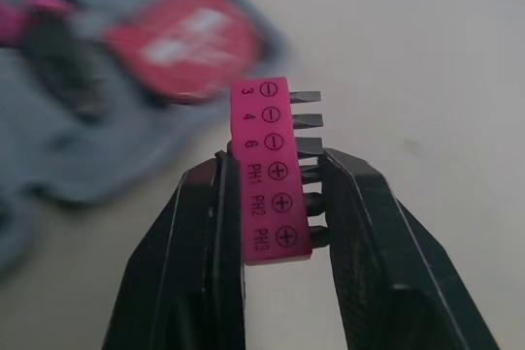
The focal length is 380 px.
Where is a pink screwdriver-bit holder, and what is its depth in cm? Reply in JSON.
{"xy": [268, 178], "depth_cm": 9.1}
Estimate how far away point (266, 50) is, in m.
0.199
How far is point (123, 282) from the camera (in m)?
0.058
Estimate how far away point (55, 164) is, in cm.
15.3
